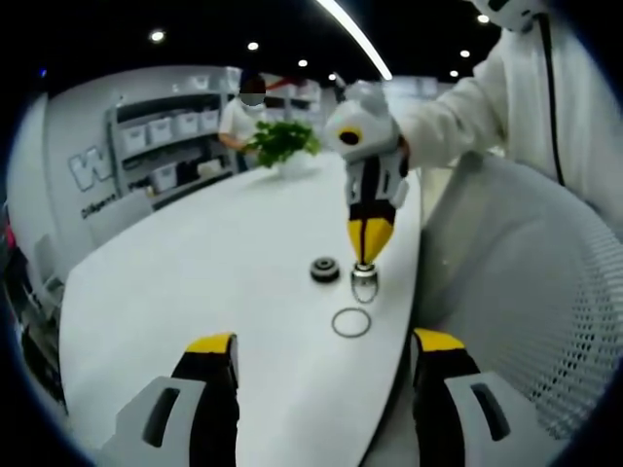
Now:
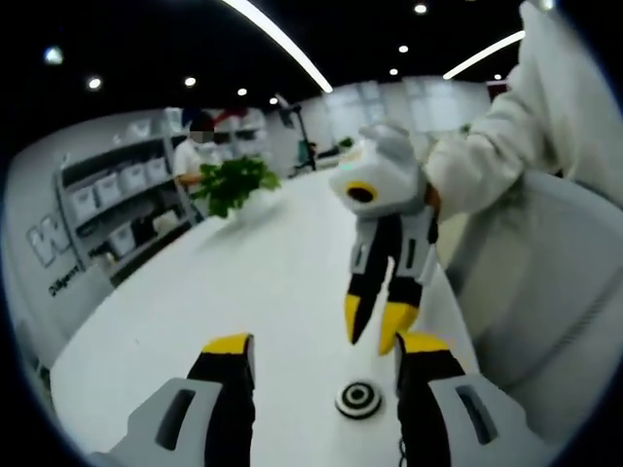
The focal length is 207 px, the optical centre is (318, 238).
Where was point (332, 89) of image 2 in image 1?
[391, 78]
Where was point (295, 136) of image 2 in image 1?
hidden
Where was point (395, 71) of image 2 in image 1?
[455, 73]
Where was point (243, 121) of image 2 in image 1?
[300, 91]
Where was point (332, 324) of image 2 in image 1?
[327, 235]
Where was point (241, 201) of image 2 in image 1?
[285, 157]
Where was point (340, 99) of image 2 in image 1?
[398, 88]
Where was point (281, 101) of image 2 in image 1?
[338, 79]
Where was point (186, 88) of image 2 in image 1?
[248, 51]
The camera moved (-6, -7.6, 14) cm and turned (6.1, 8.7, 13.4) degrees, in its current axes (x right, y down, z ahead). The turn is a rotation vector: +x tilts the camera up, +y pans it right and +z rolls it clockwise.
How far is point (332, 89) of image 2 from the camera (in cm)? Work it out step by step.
Match in image 1: (391, 78)
Lens distortion: too large to triangulate
Estimated depth ~ 419.4 cm
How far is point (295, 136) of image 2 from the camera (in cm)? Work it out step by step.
Match in image 1: hidden, so can't triangulate
Estimated depth ~ 475.8 cm
